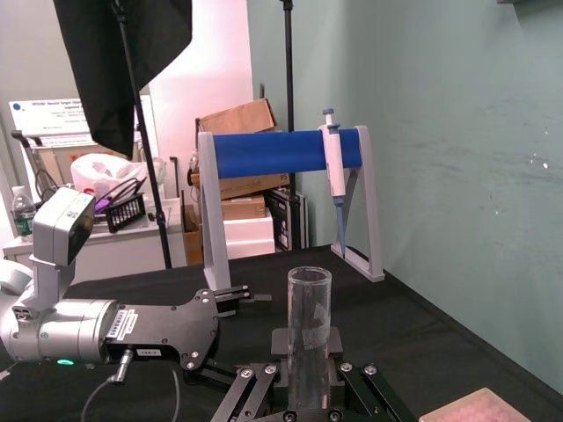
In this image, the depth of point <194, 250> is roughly 2.2 metres.
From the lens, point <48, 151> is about 1.5 metres away.
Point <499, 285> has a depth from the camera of 0.8 metres.
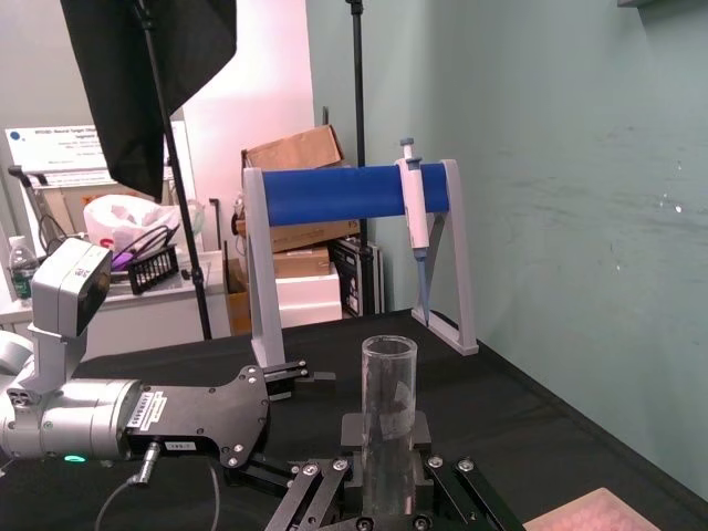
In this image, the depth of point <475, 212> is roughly 1.1 metres.
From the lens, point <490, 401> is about 0.5 metres away.
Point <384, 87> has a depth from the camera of 1.5 metres.
